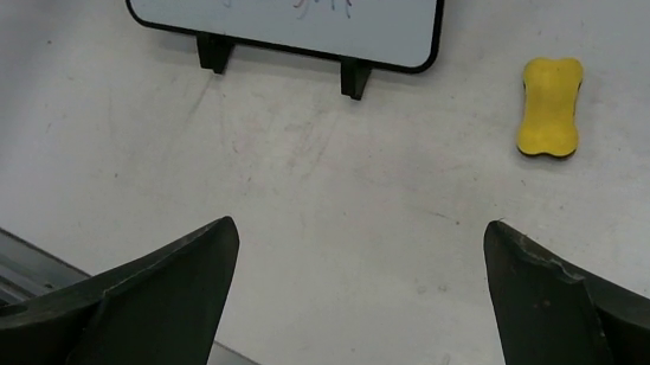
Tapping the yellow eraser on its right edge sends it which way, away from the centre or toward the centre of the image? Toward the centre
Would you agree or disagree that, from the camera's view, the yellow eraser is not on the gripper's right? Disagree
